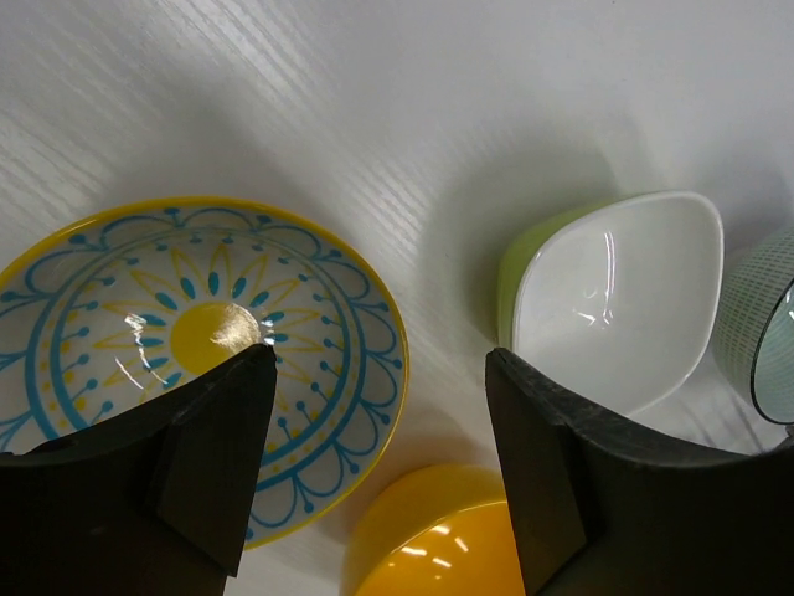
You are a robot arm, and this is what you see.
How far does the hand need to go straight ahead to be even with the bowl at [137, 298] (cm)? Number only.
2.4
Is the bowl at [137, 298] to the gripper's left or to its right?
left
